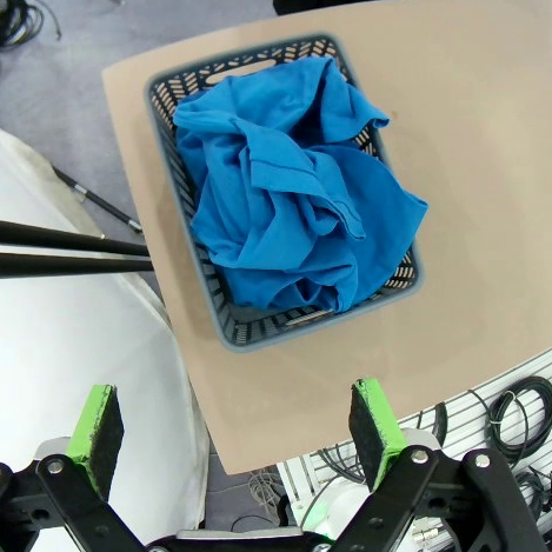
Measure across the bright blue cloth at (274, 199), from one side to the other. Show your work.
True size ≈ 19.7 cm
Edge pixels: (195, 235), (370, 156)
Apparent size = √((370 − 195)² + (235 − 156)²) = 192 px
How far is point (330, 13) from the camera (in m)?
0.543
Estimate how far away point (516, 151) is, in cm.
55.7
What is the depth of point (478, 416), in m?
0.706
